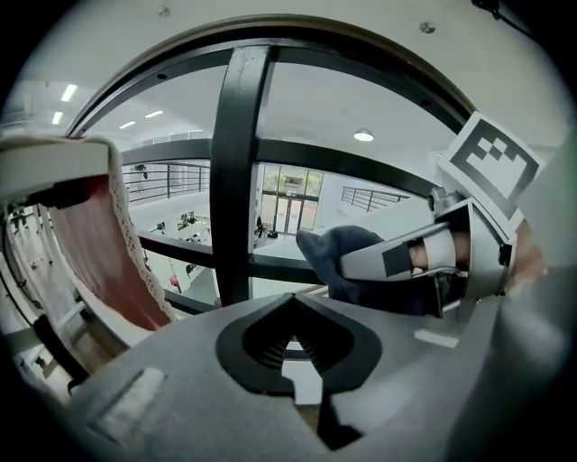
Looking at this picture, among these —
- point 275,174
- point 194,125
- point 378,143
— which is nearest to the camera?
point 194,125

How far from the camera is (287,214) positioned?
25.083 feet

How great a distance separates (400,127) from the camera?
98.73 inches

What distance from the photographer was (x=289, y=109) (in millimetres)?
3561

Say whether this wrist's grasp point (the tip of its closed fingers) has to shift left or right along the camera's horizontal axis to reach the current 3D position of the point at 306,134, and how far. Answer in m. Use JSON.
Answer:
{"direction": "right", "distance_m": 0.662}

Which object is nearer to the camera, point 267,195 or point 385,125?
point 385,125

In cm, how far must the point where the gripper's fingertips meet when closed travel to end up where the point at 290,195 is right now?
746.0

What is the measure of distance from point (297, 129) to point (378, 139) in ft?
10.063

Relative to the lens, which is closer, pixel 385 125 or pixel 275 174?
pixel 385 125

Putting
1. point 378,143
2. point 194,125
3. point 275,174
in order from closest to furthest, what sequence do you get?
point 194,125 < point 378,143 < point 275,174

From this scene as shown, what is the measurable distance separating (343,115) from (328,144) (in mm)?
2234

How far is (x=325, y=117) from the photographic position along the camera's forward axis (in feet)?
12.088

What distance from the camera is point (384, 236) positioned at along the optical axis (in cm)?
171.8

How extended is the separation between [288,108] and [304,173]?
3.642 m

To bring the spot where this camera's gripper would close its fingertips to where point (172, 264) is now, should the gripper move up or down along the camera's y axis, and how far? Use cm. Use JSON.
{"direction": "down", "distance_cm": 90.0}

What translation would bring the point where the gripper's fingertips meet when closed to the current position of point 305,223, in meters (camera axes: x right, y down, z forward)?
(0.810, -0.366, 7.718)

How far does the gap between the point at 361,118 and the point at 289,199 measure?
5.058 meters

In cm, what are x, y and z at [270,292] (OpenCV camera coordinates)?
(-31.7, 101.3, 202.0)

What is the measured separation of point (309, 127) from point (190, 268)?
21.067ft

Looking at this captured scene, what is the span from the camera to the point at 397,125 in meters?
2.590

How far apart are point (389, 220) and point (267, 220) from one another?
6.670m

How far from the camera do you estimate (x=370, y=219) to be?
1.662 meters

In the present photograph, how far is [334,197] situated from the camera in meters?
7.212

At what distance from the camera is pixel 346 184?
22.278 feet

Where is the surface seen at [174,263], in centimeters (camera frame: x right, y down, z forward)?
(-312.5, 94.7, 293.8)

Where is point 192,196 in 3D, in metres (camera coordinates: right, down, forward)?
(-2.608, -0.860, 3.100)
